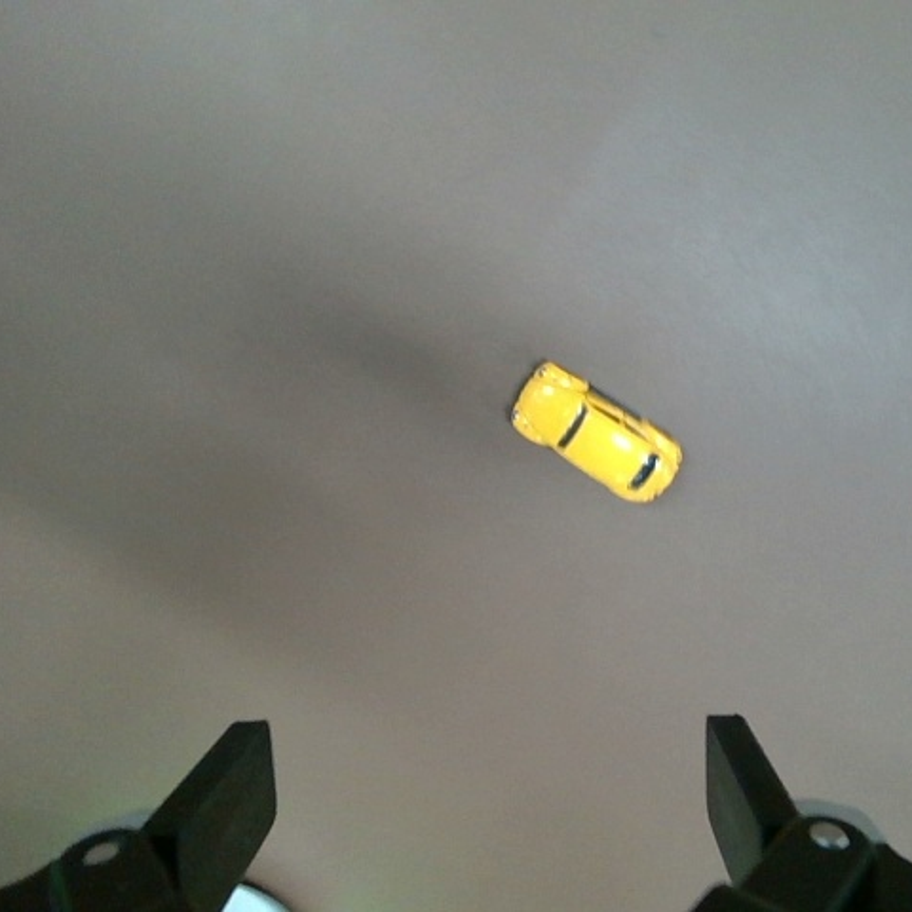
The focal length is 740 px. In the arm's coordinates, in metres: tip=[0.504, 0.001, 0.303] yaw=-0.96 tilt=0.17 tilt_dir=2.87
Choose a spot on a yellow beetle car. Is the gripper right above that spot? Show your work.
Yellow beetle car: at (559, 413)
Spot straight below the gripper: (578, 457)
Error right in the image ~ -0.010 m
Error up in the image ~ 0.025 m
Image right, in the arm's axes = (cos(yaw), sin(yaw)) = (cos(-0.96), sin(-0.96)) = (0.574, -0.819)
Image up, in the arm's axes = (-sin(yaw), cos(yaw)) = (0.819, 0.574)
Move = error right * image right + error up * image up = -0.010 * (0.574, -0.819) + 0.025 * (0.819, 0.574) = (0.015, 0.023) m
Goal = tip + move = (0.504, 0.001) + (0.015, 0.023) = (0.519, 0.024) m
Length of the move = sqrt(0.015**2 + 0.023**2) = 0.027 m
Lined up (within 0.02 m)? 0.027 >= 0.02, so no
